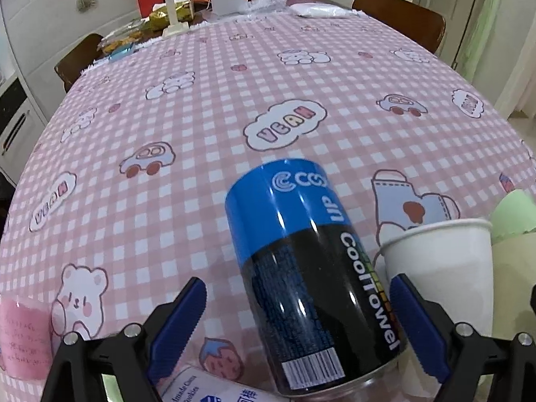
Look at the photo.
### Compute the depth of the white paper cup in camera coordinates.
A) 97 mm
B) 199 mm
A) 97 mm

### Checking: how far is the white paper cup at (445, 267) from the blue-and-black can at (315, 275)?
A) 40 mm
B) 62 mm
B) 62 mm

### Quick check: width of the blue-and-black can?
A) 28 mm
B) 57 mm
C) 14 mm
B) 57 mm

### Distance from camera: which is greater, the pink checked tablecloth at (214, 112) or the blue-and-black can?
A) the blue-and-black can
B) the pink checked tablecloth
B) the pink checked tablecloth

